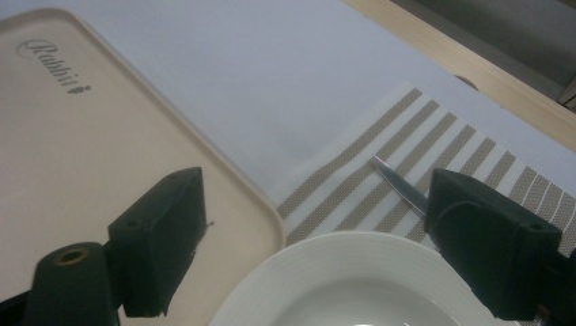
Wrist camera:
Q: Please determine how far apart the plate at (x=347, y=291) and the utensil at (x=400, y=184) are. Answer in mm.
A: 117mm
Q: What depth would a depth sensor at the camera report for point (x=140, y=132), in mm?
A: 268mm
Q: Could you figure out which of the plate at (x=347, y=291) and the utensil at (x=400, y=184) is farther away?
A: the utensil
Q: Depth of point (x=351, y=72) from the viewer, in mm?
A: 342mm
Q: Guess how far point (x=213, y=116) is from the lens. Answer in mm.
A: 291mm
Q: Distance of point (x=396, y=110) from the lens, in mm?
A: 319mm
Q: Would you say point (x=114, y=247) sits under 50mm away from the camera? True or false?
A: false
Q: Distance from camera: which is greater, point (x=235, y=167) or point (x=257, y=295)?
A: point (x=235, y=167)
